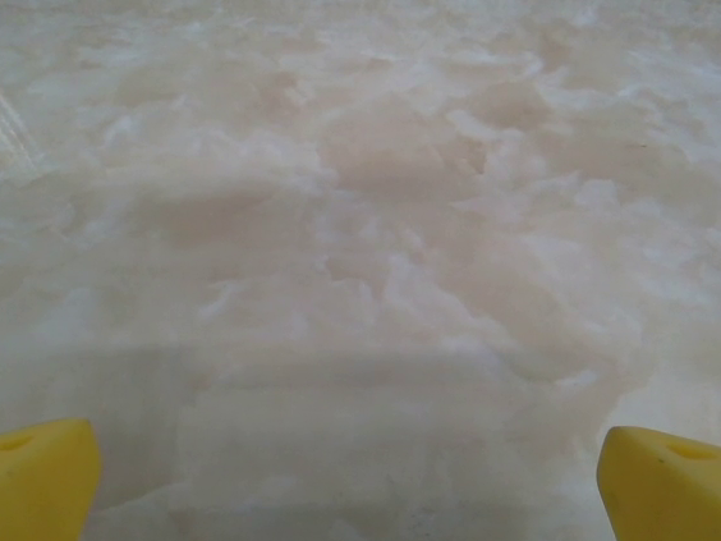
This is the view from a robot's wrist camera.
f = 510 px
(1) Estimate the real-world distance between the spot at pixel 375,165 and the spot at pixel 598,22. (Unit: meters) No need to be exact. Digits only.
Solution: 0.18
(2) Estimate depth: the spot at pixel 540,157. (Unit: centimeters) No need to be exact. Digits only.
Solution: 22
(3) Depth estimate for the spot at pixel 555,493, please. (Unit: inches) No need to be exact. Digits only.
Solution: 5
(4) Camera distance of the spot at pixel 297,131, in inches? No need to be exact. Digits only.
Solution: 9
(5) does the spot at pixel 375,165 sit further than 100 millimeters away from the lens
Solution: yes
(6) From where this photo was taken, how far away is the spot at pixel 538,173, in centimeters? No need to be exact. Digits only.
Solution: 21
